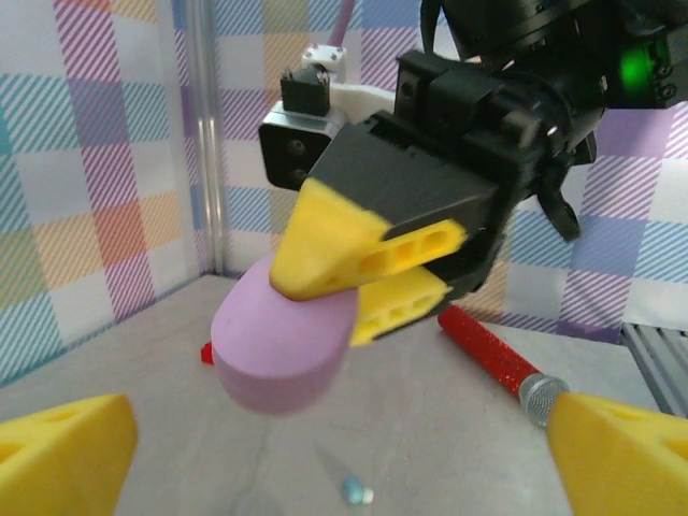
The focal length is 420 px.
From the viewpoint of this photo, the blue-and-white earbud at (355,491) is 34.6 cm away.
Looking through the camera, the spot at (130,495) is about 35.2 cm away.
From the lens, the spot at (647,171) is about 58.4 cm away.
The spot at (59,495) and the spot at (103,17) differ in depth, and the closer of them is the spot at (59,495).
